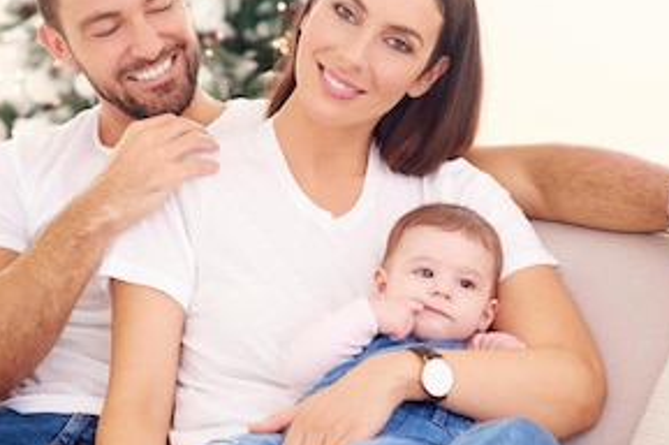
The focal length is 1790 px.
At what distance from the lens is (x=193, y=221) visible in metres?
2.26

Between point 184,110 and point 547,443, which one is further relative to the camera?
point 184,110

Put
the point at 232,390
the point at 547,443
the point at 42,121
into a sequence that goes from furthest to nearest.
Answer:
the point at 42,121 > the point at 232,390 > the point at 547,443

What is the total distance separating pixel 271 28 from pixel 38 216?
7.20ft

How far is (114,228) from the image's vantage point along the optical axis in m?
2.20

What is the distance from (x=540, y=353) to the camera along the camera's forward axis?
2.14 metres

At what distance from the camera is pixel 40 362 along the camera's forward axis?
235 cm

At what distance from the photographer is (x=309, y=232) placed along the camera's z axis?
2272 millimetres

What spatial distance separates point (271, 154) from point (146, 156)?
0.59 feet

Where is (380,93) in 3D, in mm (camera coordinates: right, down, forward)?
(58, -161, 2245)

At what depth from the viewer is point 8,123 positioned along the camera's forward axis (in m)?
4.73

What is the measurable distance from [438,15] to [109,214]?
1.59 ft

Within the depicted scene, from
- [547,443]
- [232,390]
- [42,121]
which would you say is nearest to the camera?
[547,443]

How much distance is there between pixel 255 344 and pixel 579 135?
208 inches

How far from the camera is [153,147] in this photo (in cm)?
224

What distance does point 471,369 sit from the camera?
206 cm

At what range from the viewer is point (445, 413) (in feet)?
6.86

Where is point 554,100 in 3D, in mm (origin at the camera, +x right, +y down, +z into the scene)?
(897, -496, 7282)

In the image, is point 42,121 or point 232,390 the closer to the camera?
point 232,390

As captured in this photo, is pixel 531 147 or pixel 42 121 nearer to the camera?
pixel 531 147

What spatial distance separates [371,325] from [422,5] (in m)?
0.42

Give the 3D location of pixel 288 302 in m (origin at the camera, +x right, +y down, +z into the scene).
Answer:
(-0.06, 0.10, 2.22)

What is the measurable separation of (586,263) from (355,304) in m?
0.38
